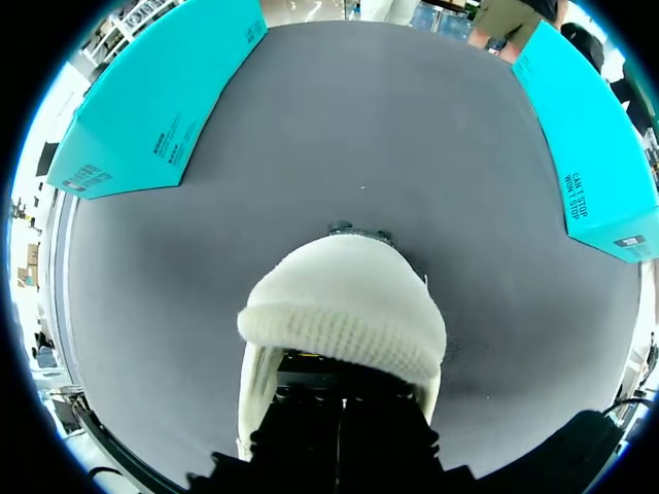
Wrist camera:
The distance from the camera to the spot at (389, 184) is 15.2 cm.
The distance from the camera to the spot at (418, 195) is 15.1 cm.
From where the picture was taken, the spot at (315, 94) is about 16.5 cm away.
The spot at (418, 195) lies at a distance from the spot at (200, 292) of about 19.1 cm.
